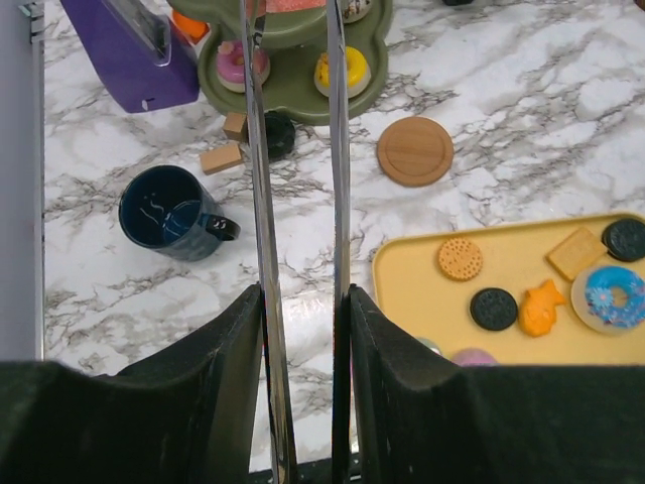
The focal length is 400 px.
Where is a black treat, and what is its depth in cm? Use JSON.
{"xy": [494, 307], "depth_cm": 40.8}
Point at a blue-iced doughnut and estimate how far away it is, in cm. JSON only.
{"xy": [608, 315], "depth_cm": 37.7}
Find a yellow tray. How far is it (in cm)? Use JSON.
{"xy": [428, 305], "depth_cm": 42.7}
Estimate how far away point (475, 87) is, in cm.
49.1
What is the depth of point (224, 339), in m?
0.094
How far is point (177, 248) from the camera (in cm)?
40.0
